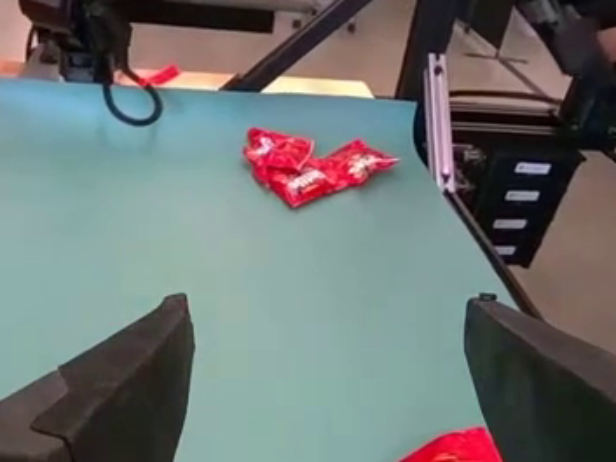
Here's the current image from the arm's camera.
Determine whether pixel (346,461) is located at a distance greater than 200mm from the camera.
yes

Depth estimate for pixel (613,260), please.
~2079mm

Find the depth of pixel (468,248).
~504mm

How much extra depth does pixel (374,192) have over pixel (274,373)?
~200mm

Tell me the distance from the viewpoint to pixel (412,56).
~621mm

From where this photo was taken, how far away is pixel (491,60)?
~3644mm

